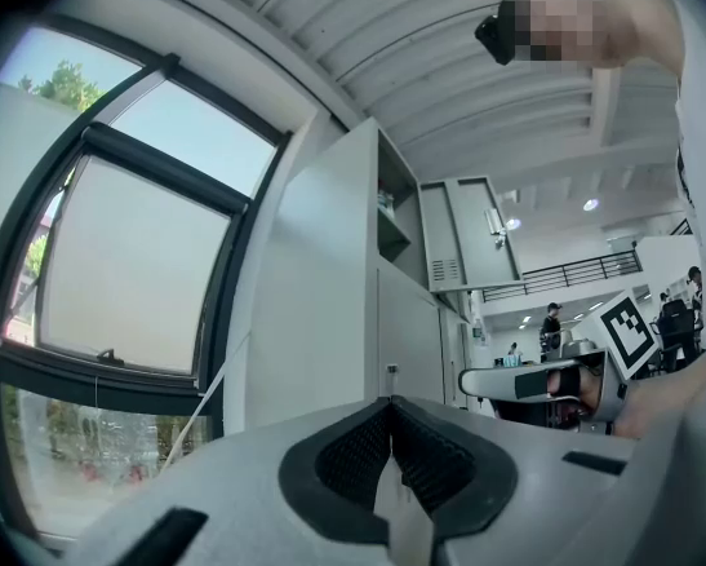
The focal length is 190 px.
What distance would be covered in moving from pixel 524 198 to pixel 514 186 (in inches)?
149.50

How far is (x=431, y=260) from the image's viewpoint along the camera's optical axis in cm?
53.8

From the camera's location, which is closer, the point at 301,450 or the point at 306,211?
the point at 301,450

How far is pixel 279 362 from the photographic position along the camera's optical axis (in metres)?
0.374

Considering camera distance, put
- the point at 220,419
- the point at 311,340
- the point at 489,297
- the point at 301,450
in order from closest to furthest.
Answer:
the point at 301,450 → the point at 311,340 → the point at 220,419 → the point at 489,297

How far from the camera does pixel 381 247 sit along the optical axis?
0.664 m

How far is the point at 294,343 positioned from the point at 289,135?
141.2 cm

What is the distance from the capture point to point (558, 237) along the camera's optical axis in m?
3.648

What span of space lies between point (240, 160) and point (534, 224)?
21.383ft

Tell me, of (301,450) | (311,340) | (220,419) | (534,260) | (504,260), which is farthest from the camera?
(534,260)

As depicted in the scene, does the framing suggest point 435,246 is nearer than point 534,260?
Yes

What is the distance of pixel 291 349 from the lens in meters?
0.355

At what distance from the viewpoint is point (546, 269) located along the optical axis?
3.881 m

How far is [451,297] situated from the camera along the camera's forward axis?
0.585 metres

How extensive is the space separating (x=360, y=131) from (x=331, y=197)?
0.238m

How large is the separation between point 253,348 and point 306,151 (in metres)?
0.912

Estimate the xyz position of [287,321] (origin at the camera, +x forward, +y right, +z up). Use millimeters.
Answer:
(393, -136, -77)

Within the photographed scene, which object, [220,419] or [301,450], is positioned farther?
[220,419]

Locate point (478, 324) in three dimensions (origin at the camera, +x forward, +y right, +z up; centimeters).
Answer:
(105.2, 78.3, -25.7)

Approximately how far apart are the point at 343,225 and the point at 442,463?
35.6cm

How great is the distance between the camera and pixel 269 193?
0.890 m

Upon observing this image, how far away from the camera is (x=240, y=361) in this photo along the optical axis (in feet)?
1.756

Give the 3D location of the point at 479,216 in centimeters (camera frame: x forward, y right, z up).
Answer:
(52.7, 39.1, 22.0)
